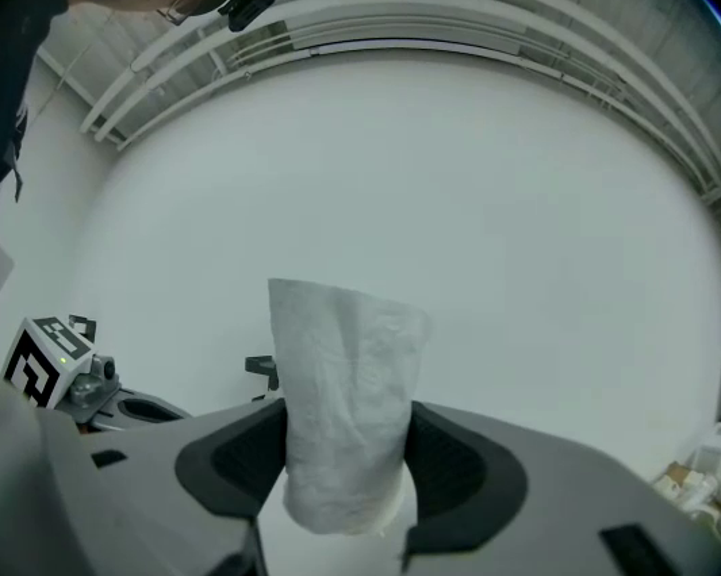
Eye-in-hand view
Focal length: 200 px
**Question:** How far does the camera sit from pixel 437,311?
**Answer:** The depth is 37cm.

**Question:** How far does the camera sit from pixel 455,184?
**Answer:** The depth is 45cm.

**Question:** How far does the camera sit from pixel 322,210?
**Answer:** The depth is 45cm.

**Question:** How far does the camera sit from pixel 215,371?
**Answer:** The depth is 36cm.

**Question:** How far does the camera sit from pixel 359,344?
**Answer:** The depth is 8cm.

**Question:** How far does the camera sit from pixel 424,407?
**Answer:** The depth is 9cm.

